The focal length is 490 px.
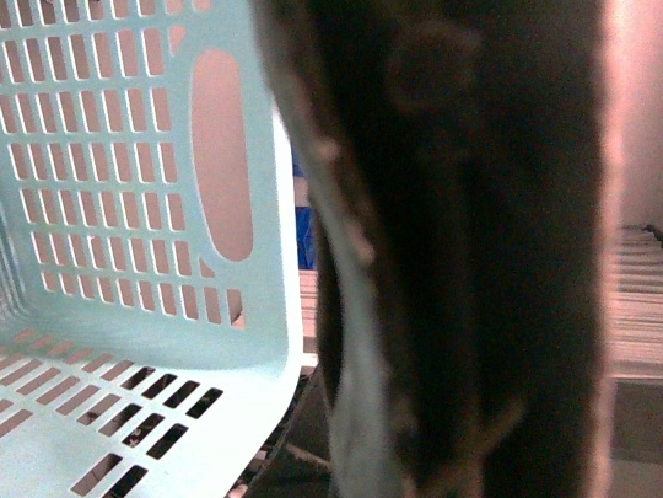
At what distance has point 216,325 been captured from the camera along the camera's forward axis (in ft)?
0.922

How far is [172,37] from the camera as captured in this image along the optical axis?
22.8 cm

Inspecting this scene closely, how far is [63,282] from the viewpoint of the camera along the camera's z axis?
0.315 metres

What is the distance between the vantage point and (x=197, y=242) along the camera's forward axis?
0.267m

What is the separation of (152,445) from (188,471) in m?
0.024

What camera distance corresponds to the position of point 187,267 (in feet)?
0.945

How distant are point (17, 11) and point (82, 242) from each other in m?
0.132

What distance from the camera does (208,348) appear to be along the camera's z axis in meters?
0.283

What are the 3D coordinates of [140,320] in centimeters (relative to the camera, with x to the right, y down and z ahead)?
(-12.1, 4.5, 30.4)

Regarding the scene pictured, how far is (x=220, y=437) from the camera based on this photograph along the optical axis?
23.3 cm

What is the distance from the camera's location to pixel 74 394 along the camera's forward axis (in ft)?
0.847

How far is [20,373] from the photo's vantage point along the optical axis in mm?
275

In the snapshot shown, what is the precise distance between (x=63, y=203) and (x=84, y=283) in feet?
0.175

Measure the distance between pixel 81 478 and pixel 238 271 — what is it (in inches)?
4.79

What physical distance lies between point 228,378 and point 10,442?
0.111m

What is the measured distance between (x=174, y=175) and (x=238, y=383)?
4.66 inches

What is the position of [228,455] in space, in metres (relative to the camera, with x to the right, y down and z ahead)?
(-0.048, 0.096, 0.225)

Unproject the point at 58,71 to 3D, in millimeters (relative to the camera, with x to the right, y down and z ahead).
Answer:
(-152, -99, 264)
